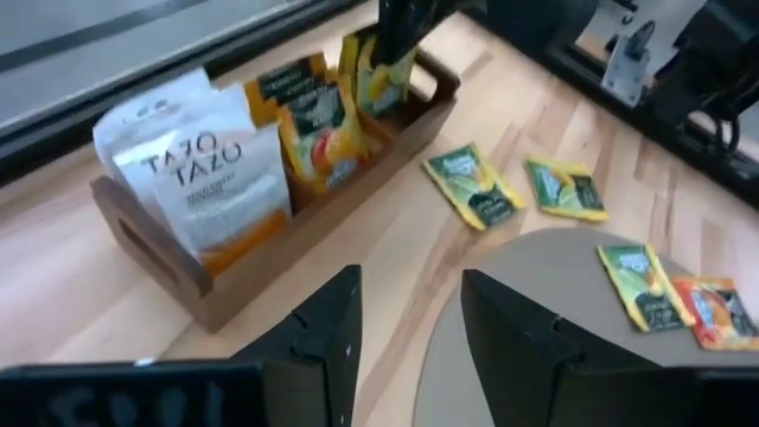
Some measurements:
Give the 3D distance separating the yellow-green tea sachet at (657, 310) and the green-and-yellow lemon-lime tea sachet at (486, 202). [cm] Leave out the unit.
16.7

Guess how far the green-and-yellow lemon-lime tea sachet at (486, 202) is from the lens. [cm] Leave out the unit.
32.1

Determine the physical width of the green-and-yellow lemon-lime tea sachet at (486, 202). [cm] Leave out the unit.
7.3

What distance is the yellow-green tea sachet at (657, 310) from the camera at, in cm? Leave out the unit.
31.6

